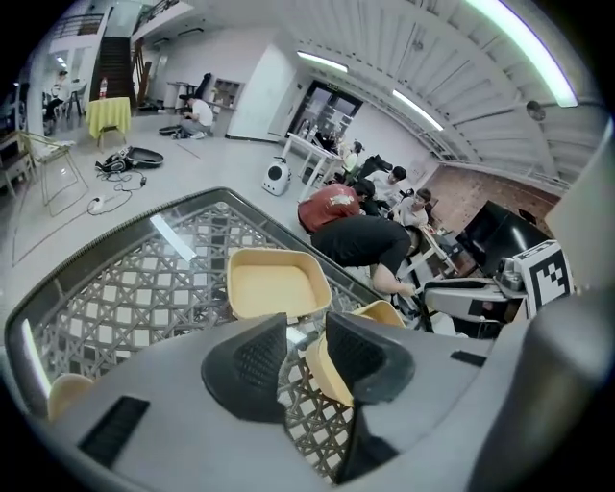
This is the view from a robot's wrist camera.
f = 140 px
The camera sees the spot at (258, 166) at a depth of 7.4 ft.
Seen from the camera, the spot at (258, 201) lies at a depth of 5.1 ft.
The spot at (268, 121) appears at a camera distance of 11.0 ft.
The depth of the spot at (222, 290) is 0.7 ft.
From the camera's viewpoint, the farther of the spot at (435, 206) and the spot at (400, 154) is the spot at (400, 154).
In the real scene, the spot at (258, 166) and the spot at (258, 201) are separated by 3.7 ft, point to point.
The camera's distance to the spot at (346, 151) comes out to 9.5 ft.
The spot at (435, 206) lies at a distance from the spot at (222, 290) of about 13.9 ft.
